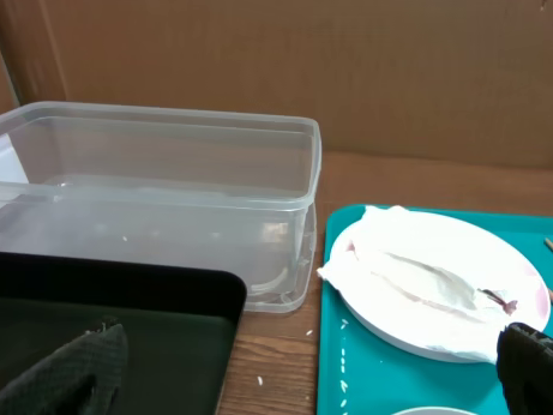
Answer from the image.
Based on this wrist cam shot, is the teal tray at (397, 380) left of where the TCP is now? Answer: No.
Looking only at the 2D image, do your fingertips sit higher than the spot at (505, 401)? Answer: Yes.
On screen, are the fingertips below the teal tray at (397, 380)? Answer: No.
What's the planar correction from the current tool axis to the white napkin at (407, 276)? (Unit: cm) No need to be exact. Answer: 8 centimeters to the right, then 14 centimeters down.
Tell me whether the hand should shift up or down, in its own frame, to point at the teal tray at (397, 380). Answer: Down.
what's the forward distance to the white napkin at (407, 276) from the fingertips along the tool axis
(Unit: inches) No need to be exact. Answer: 8 inches.
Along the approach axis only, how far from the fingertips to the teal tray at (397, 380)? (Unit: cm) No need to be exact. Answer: 12 centimeters.
